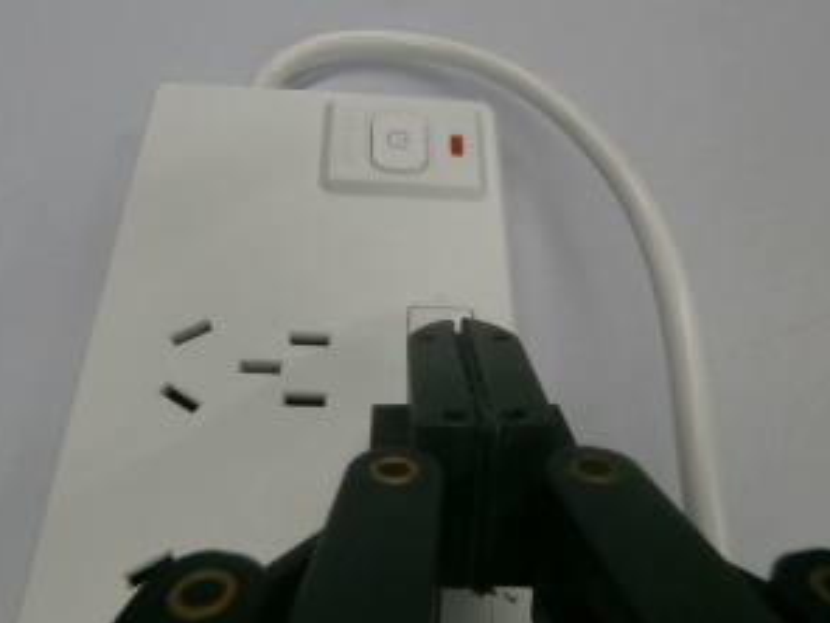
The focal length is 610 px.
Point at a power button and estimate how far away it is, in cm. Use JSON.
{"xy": [396, 127], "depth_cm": 14.6}
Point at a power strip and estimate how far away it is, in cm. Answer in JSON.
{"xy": [309, 231], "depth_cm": 13.3}
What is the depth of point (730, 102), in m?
0.197
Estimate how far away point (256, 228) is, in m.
0.132
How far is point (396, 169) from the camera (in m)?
0.140
